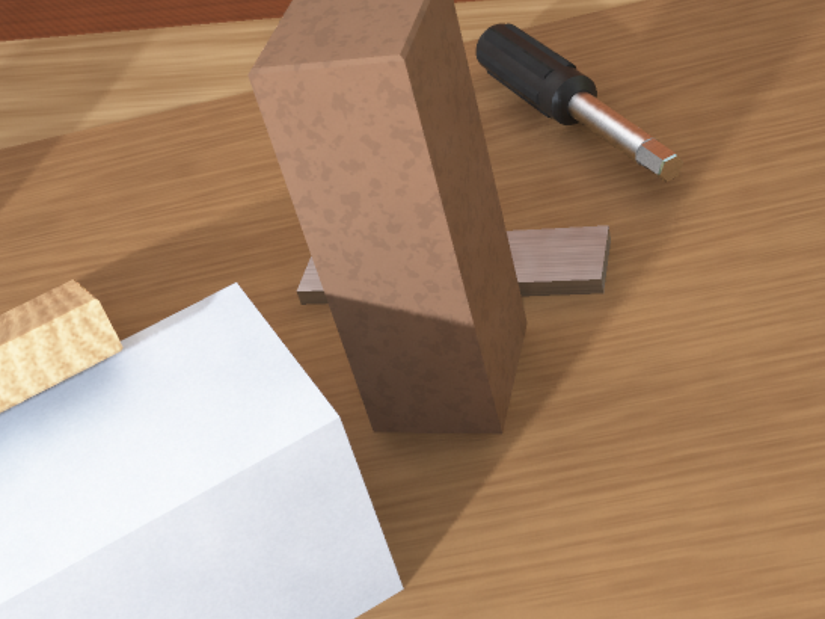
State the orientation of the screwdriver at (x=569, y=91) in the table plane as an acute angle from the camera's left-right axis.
64 deg
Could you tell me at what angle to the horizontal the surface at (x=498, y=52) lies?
52 deg
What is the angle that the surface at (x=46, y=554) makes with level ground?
0 deg
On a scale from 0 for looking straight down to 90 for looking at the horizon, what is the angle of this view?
51 deg
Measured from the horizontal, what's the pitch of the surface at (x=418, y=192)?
90 deg
